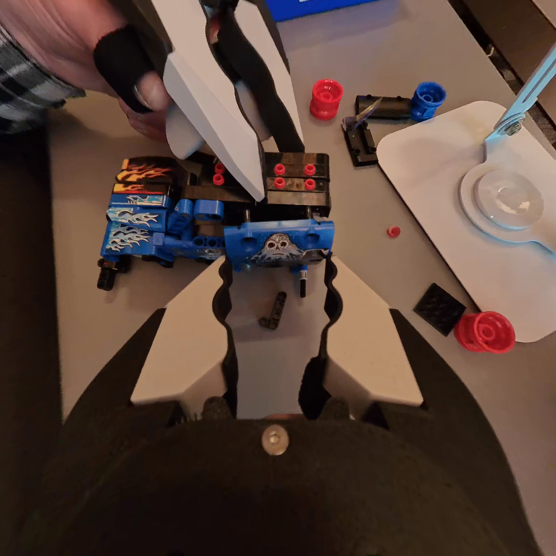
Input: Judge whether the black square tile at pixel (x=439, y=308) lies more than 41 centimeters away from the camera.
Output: no
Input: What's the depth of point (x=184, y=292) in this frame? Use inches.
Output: Roughly 3.9 inches from the viewpoint.
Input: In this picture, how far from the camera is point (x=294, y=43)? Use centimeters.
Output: Approximately 27.9 centimeters.
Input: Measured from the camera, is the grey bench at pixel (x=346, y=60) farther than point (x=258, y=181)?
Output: yes
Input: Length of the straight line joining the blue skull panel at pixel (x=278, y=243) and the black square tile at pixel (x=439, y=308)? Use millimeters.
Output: Roughly 159 millimeters in a straight line.
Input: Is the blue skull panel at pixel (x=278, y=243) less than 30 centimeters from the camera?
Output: yes
